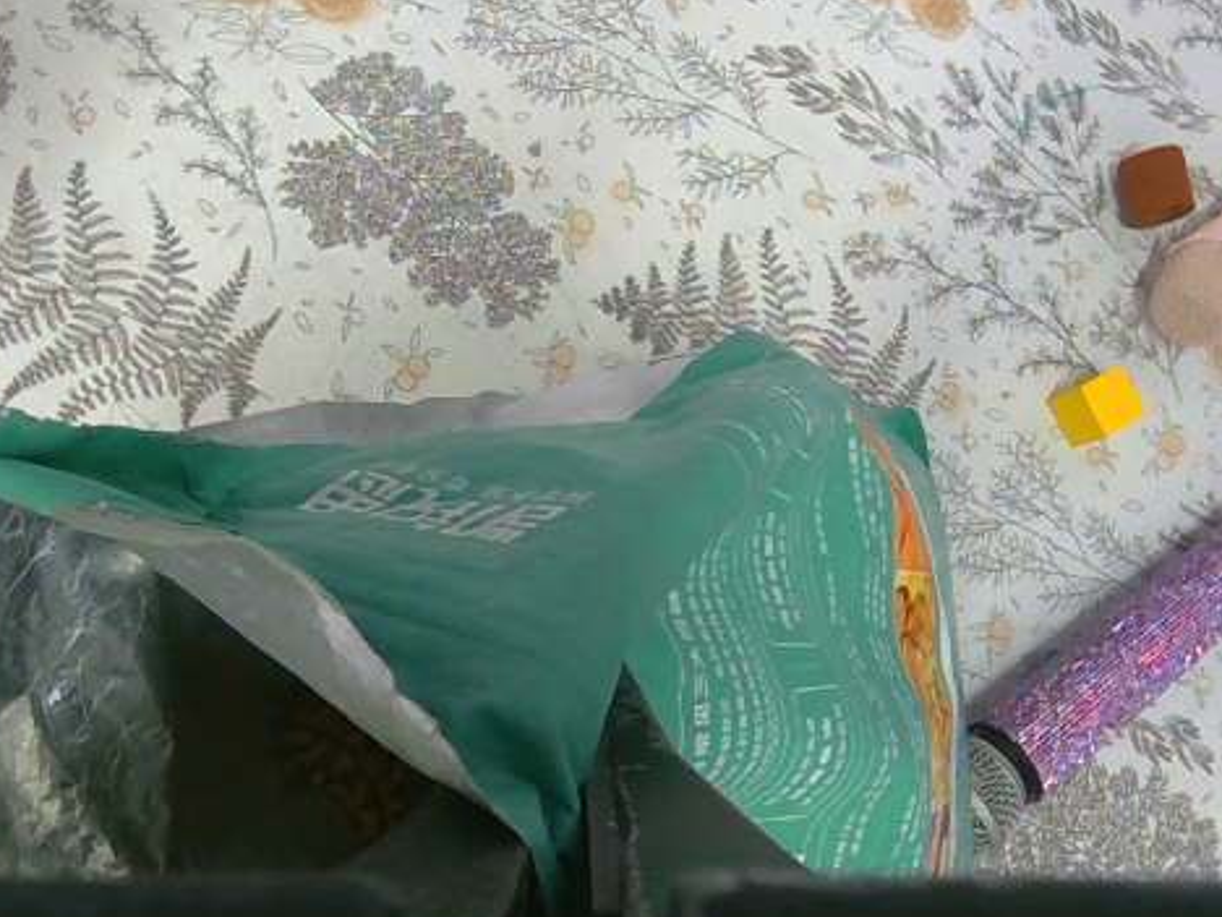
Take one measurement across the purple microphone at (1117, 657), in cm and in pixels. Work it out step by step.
True size ≈ 3.9 cm
Edge pixels: (1091, 626), (1153, 699)
Apparent size = √((1153 − 1091)² + (699 − 626)²) = 96 px
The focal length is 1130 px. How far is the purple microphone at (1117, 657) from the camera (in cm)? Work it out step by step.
Distance = focal length × true size ÷ apparent size = 1130 × 3.9 ÷ 96 = 45.9 cm
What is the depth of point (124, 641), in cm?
14.4
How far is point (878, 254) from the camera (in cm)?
51.4
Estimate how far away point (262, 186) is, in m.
0.457
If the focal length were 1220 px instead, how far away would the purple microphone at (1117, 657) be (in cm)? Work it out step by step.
Distance = focal length × true size ÷ apparent size = 1220 × 3.9 ÷ 96 = 49.6 cm
